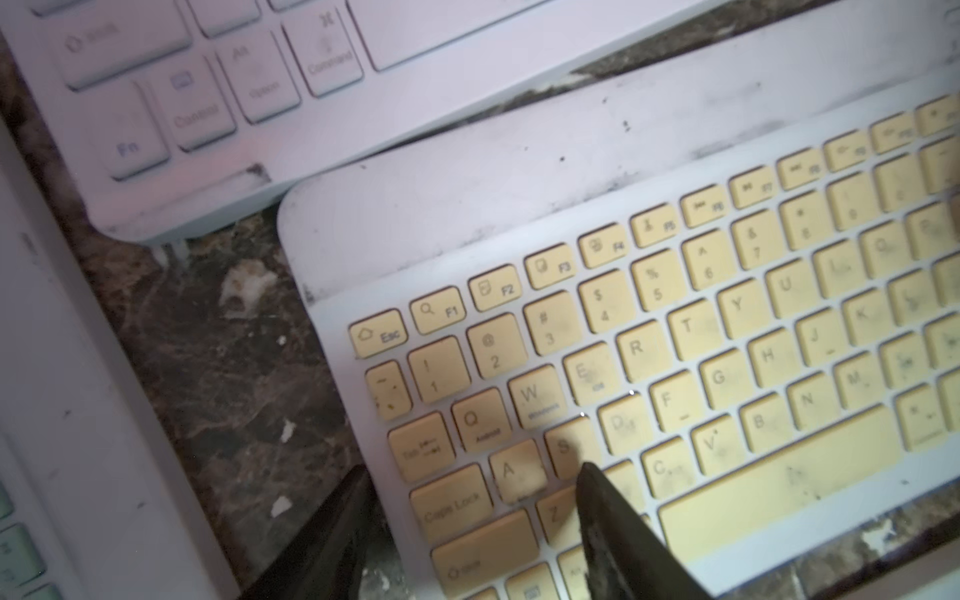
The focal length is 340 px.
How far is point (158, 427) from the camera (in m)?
0.090
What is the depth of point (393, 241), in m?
0.088
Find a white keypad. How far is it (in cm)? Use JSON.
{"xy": [318, 38], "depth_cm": 8.6}
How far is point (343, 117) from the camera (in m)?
0.089
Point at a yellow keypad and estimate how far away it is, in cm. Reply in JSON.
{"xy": [605, 294], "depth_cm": 9.3}
